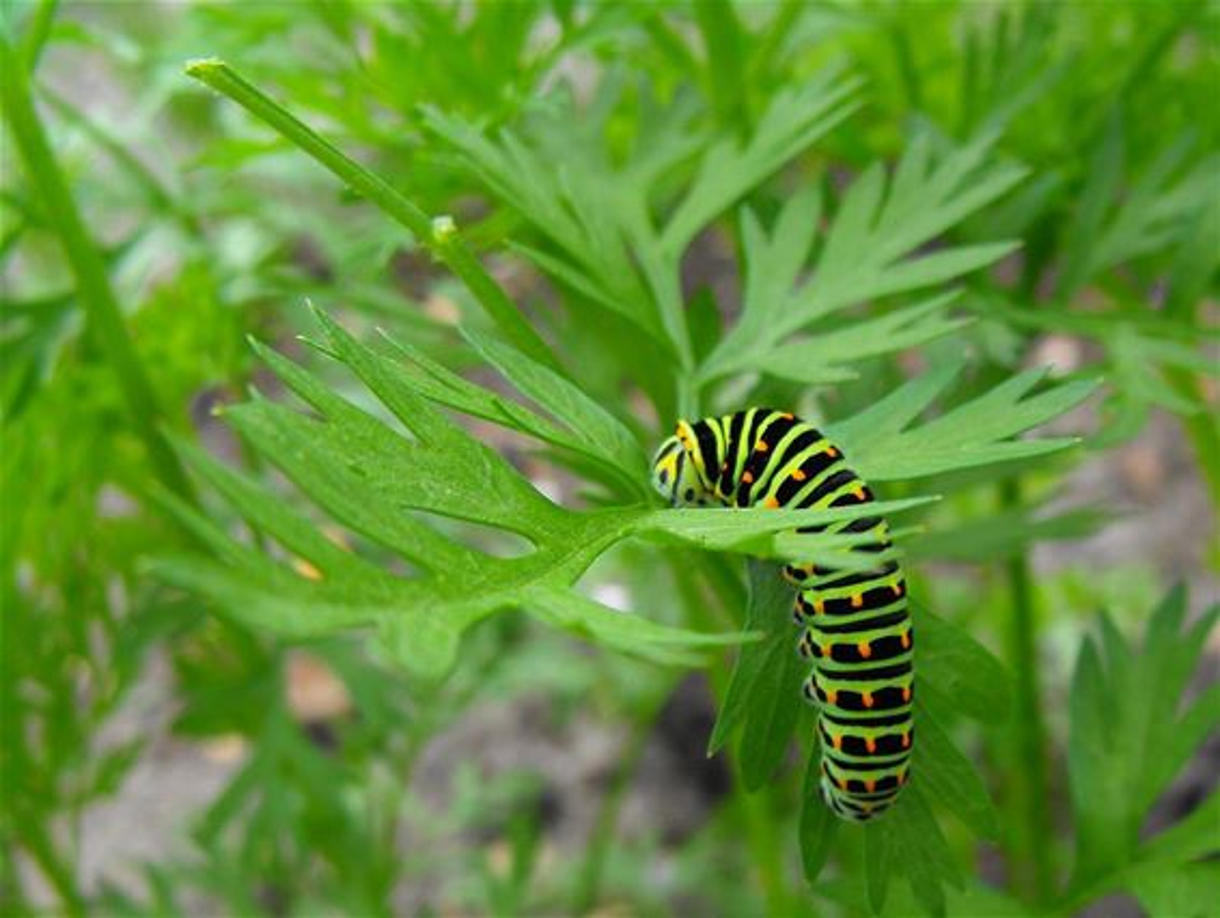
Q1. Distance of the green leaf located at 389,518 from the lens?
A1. It's roughly 16.1 centimeters from the lens.

